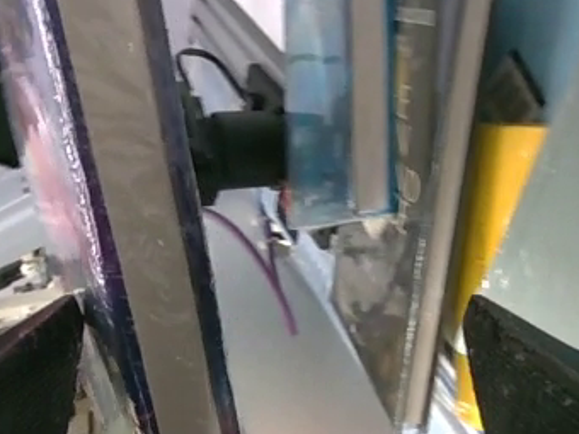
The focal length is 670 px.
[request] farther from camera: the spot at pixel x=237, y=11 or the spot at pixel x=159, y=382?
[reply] The spot at pixel x=237, y=11
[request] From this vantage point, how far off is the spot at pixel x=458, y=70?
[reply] Roughly 27.3 centimeters
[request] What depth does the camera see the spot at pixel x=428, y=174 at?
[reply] Roughly 29.5 centimeters
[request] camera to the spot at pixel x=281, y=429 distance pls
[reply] Roughly 64.4 centimeters
